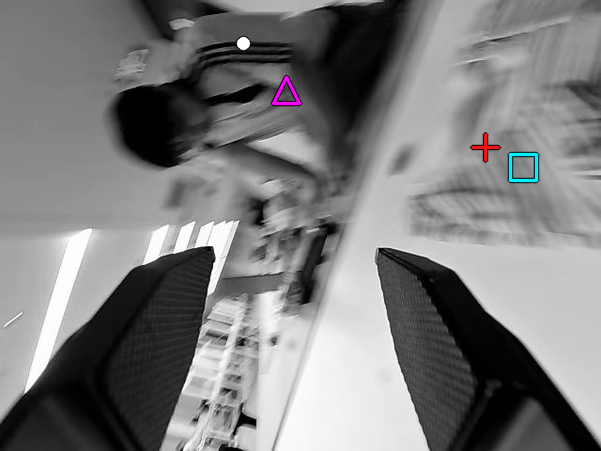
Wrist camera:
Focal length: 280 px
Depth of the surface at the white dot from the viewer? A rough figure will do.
77 centimetres.
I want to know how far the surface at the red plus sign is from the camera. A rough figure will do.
24 centimetres.
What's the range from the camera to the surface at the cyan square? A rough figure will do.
20 centimetres.
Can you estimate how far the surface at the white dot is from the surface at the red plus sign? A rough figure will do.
76 centimetres.
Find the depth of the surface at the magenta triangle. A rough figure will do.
92 centimetres.
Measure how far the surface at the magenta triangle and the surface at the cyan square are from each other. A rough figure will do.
87 centimetres.
